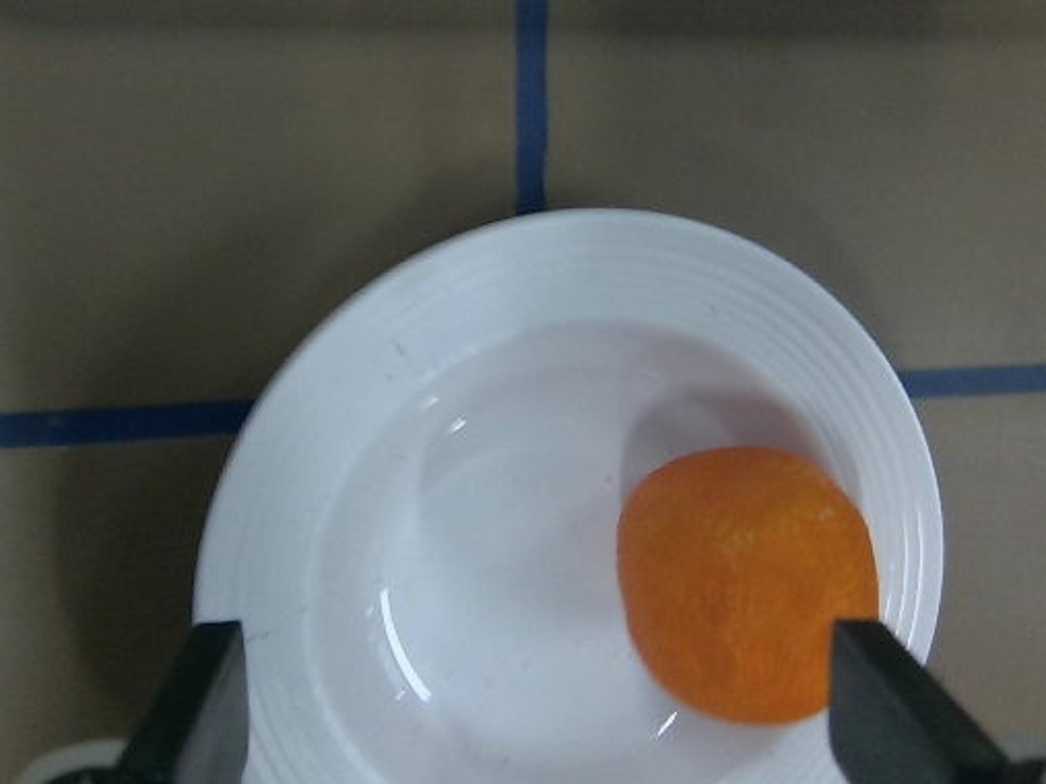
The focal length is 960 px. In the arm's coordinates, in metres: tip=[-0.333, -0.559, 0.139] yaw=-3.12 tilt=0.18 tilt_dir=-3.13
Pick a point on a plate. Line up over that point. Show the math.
Plate: at (434, 467)
Where the gripper would land: (426, 453)
Offset right in the image ≈ 0.003 m
Offset up in the image ≈ -0.005 m
Image right, in the arm's axes = (cos(yaw), sin(yaw)) = (cos(-3.12), sin(-3.12)) = (-1.000, -0.022)
Image up, in the arm's axes = (-sin(yaw), cos(yaw)) = (0.022, -1.000)
Move = offset right × image right + offset up × image up = 0.003 × (-1.000, -0.022) + (-0.005) × (0.022, -1.000) = (-0.003, 0.005) m
Target = tip + move = (-0.333, -0.559) + (-0.003, 0.005) = (-0.336, -0.554) m
Length of the move = √((-0.003)² + 0.005²) = 0.006 m
Already lined up (within 0.02 m)? 0.006 < 0.02, so yes
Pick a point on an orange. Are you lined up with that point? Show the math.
Orange: at (745, 549)
Where the gripper would land: (426, 453)
Offset right in the image ≈ 0.077 m
Offset up in the image ≈ -0.019 m
Image right, in the arm's axes = (cos(yaw), sin(yaw)) = (cos(-3.12), sin(-3.12)) = (-1.000, -0.022)
Image up, in the arm's axes = (-sin(yaw), cos(yaw)) = (0.022, -1.000)
Move = offset right × image right + offset up × image up = 0.077 × (-1.000, -0.022) + (-0.019) × (0.022, -1.000) = (-0.077, 0.017) m
Target = tip + move = (-0.333, -0.559) + (-0.077, 0.017) = (-0.410, -0.542) m
Length of the move = √((-0.077)² + 0.017²) = 0.079 m
Lined up (within 0.02 m)? 0.079 ≥ 0.02, so no
